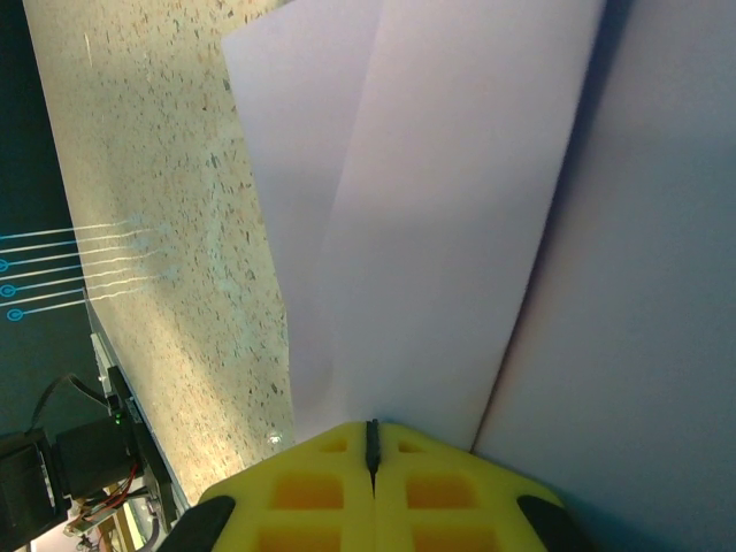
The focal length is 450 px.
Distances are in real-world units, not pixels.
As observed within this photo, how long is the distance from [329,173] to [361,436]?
0.051 m

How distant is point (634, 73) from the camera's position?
0.046 metres

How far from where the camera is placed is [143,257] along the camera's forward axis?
0.857 ft

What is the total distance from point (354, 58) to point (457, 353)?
5.4 cm

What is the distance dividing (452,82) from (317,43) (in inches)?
1.37

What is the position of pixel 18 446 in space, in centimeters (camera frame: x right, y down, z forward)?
(-28.9, 13.7, 36.7)

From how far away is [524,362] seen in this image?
6.4cm

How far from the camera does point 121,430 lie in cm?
42.3

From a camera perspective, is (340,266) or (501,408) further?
(340,266)

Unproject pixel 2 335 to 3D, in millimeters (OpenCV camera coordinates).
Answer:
(-504, 75, 612)

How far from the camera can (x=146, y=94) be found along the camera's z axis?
0.609 feet

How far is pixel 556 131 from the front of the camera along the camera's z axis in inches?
2.16

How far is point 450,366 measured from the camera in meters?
0.077

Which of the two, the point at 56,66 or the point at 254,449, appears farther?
the point at 56,66

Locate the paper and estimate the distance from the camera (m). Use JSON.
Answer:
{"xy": [460, 207], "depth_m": 0.068}

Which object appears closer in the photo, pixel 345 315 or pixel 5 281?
pixel 345 315

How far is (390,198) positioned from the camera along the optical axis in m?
0.079

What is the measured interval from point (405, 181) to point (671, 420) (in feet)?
0.163
